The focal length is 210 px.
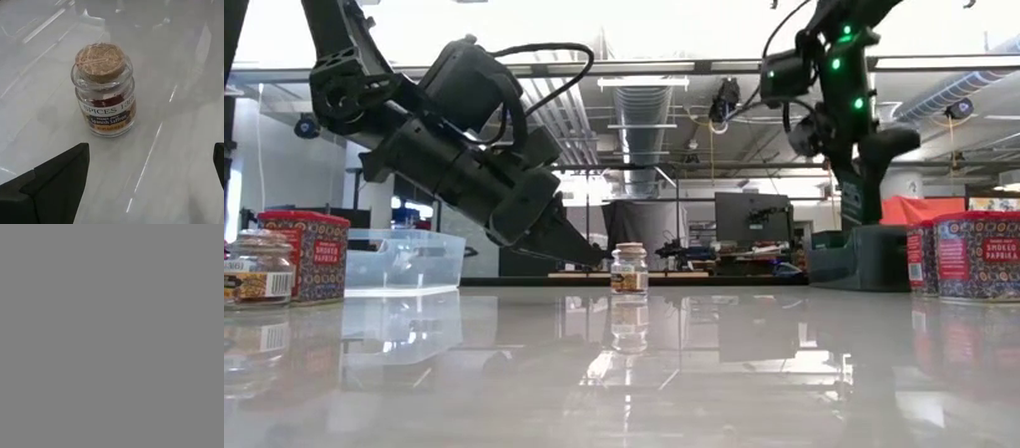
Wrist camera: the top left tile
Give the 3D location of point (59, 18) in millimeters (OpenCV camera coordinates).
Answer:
(-73, -132, 305)

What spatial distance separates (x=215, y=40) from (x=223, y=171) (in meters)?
0.197

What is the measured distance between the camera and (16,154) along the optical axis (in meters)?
0.167

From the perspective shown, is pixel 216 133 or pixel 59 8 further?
pixel 59 8

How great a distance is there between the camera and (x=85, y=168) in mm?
101

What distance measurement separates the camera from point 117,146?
0.160m

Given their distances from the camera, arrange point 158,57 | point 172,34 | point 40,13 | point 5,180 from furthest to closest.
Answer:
point 40,13, point 172,34, point 158,57, point 5,180

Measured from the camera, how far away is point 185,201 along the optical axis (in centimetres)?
12.7

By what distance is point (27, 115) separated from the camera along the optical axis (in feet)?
0.628

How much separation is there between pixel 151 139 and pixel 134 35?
15.3 centimetres

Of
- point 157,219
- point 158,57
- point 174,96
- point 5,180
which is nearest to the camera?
point 157,219

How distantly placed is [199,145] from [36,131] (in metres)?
0.129

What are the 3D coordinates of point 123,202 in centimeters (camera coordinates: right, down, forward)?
(0.7, 5.7, 13.3)

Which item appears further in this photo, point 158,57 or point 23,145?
point 158,57

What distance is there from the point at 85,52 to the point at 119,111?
43 millimetres

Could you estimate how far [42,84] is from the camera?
216 mm

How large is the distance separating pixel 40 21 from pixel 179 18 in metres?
0.189

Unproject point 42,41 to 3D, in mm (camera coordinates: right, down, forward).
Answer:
(-84, -86, 267)

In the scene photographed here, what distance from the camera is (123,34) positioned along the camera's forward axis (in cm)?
26.2

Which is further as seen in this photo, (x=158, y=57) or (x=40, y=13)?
(x=40, y=13)

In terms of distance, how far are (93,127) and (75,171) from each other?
0.225 ft

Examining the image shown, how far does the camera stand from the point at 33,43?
10.47 inches

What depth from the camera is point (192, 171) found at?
5.46 inches
